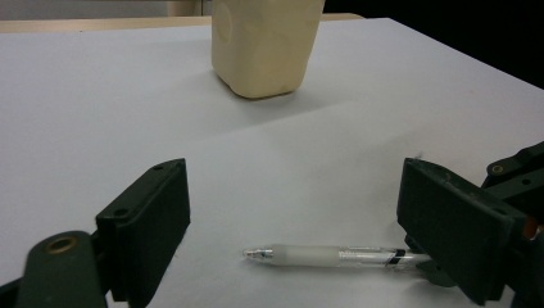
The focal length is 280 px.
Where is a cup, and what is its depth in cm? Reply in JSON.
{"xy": [267, 41], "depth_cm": 23.5}
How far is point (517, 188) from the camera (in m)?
0.14
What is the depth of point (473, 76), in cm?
44.7
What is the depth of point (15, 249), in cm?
14.2
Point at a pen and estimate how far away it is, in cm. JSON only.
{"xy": [327, 256], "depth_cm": 16.0}
